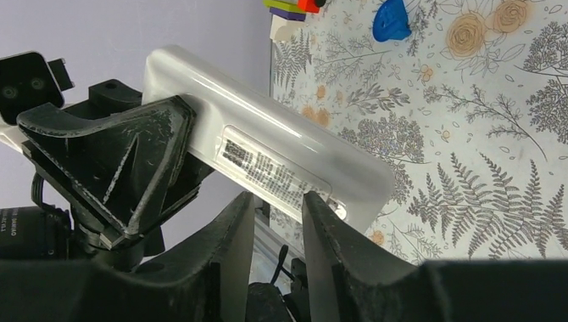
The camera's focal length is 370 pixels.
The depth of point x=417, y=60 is 383 millimeters.
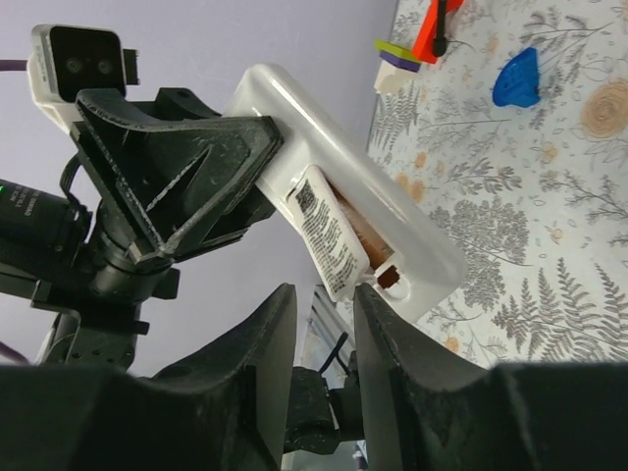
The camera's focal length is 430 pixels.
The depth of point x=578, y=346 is 293 millimeters.
